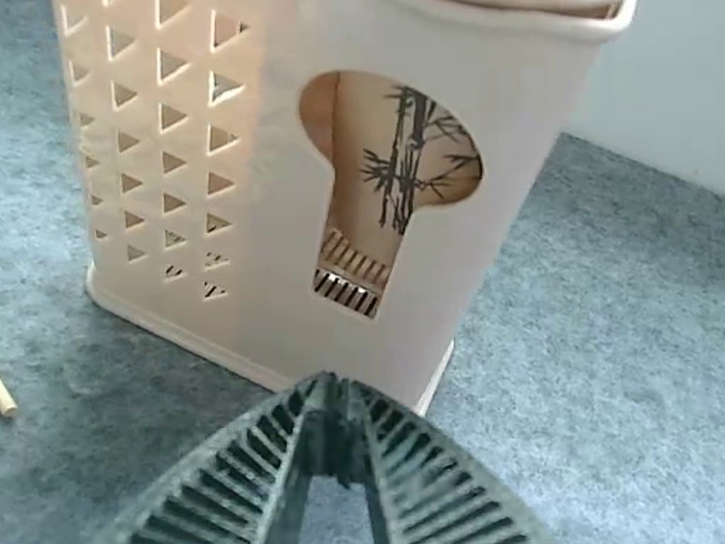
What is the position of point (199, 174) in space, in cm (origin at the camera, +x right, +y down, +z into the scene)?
(-4.7, -2.8, 18.7)

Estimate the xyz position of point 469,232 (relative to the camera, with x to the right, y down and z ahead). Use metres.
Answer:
(0.028, -0.010, 0.162)

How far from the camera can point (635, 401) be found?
0.27 m

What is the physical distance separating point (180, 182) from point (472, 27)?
103 millimetres

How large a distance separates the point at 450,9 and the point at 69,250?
0.20 metres

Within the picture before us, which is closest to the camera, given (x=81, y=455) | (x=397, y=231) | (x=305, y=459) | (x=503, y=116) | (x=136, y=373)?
(x=305, y=459)

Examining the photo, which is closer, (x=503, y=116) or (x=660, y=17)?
(x=503, y=116)

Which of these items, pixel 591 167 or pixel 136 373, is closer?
pixel 136 373

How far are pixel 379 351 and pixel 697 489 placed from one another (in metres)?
0.14

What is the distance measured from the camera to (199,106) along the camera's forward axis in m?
0.17

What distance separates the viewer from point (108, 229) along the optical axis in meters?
0.22

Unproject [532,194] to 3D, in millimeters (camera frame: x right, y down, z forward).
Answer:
(99, -46, 370)

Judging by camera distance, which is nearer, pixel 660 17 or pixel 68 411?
pixel 68 411

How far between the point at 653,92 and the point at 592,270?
150 mm

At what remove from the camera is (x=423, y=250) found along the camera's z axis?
17.0 cm

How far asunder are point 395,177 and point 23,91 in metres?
0.26

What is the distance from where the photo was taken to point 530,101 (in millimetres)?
135

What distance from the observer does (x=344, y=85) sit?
153 mm

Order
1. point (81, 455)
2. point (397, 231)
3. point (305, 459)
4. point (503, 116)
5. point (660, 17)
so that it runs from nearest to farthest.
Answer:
point (305, 459) < point (503, 116) < point (397, 231) < point (81, 455) < point (660, 17)

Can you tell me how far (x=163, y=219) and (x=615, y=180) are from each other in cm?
30.2

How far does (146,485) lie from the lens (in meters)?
0.20

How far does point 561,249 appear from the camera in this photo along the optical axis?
339 mm

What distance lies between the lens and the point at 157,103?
0.18 m
